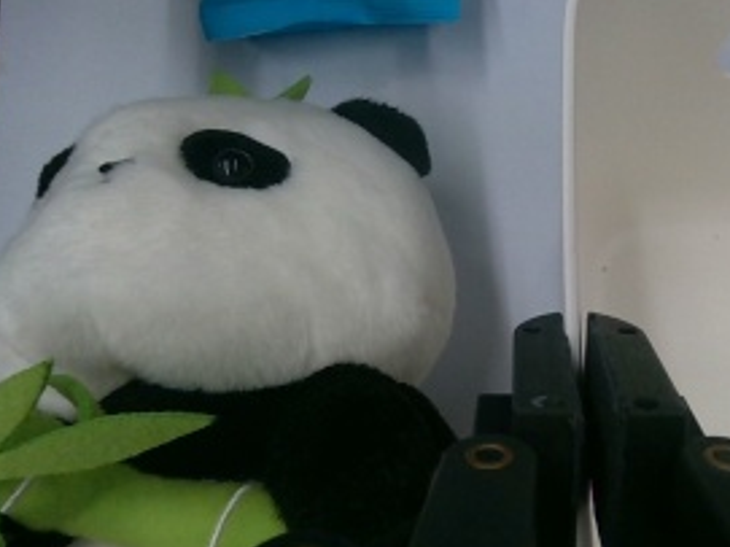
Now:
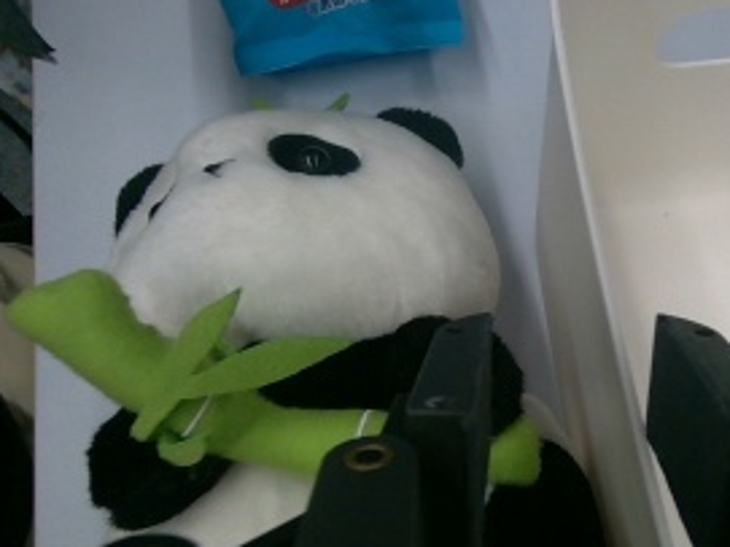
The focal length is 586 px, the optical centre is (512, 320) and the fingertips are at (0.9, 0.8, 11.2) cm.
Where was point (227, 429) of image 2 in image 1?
[59, 507]
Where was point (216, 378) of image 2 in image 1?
[28, 459]
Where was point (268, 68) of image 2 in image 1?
[236, 34]
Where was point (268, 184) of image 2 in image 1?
[162, 197]
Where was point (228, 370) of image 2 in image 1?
[43, 451]
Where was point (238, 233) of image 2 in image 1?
[114, 257]
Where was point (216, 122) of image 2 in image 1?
[127, 109]
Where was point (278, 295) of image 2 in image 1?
[160, 333]
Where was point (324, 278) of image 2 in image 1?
[217, 317]
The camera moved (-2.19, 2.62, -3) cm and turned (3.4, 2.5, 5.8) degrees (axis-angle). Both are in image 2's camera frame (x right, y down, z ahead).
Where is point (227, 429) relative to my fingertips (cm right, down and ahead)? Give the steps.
In image 1: (59, 507)
Lens distortion: small
Corrected for the turn = (59, 507) rotated by (-3.4, -2.5, -5.8) degrees = (30, 603)
Disparity in x = 30 - 227 = -197 px
Pixels from centre = 30 - 512 = -482 px
Depth = (focal length × move right - pixels from centre × move ahead) / disparity = (586 × (-2.19) - (-482) × (-3)) / (-197) = (-1283.34 - 1446) / (-197) = -2729.34 / (-197) = 13.9 cm
Right of the camera = (x - centre x) × depth / focal length = (227 - 512) × 13.9 / 586 = -6.8 cm
Down from the camera = (y - centre y) × depth / focal length = (429 - 320) × 13.9 / 586 = 2.6 cm
Offset = (right, down, depth) - fingertips = (-6.8, 2.6, 13.9) - (0.9, 0.8, 11.2) = (-7.7, 1.8, 2.7) cm
Would the fingertips close on that exact spot? no
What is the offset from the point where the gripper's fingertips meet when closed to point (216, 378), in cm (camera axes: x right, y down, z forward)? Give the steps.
In image 1: (28, 459)
Lens distortion: small
Corrected for the turn = (28, 459) rotated by (-3.4, -2.5, -5.8) degrees = (-7, 555)
Disparity in x = -7 - 216 = -223 px
Pixels from centre = -7 - 512 = -519 px
Depth = (focal length × move right - pixels from centre × move ahead) / disparity = (586 × (-2.19) - (-519) × (-3)) / (-223) = (-1283.34 - 1557) / (-223) = -2840.34 / (-223) = 12.7 cm
Right of the camera = (x - centre x) × depth / focal length = (216 - 512) × 12.7 / 586 = -6.4 cm
Down from the camera = (y - centre y) × depth / focal length = (378 - 320) × 12.7 / 586 = 1.3 cm
Offset = (right, down, depth) - fingertips = (-6.4, 1.3, 12.7) - (0.9, 0.8, 11.2) = (-7.3, 0.5, 1.5) cm
Would the fingertips close on that exact spot? no
